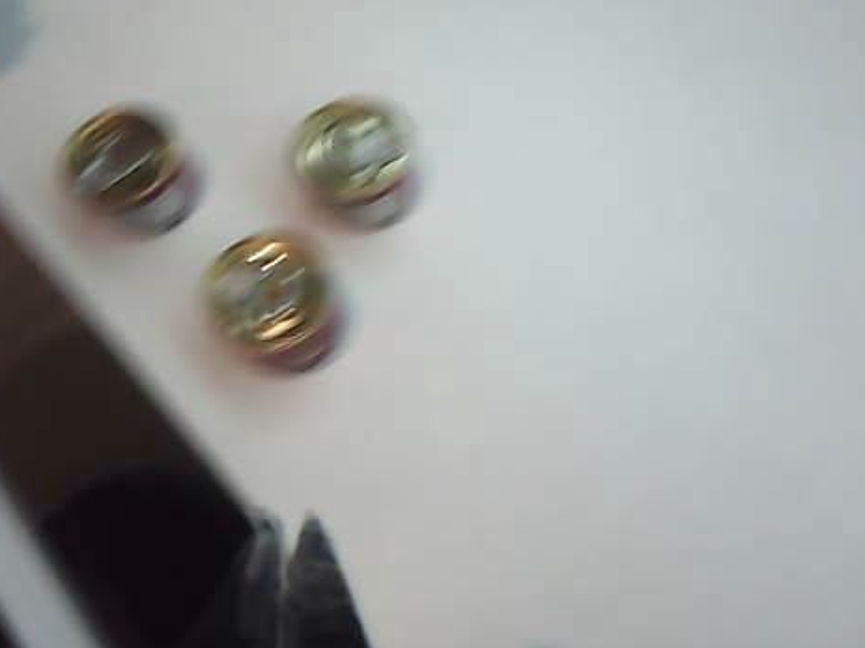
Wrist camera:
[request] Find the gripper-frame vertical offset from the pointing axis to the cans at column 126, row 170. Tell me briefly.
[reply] It's 0.111 metres down.
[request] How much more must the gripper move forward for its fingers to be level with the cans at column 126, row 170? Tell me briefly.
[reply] 0.278 metres.
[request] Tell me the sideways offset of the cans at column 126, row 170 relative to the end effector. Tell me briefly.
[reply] I'd say 0.112 metres left.
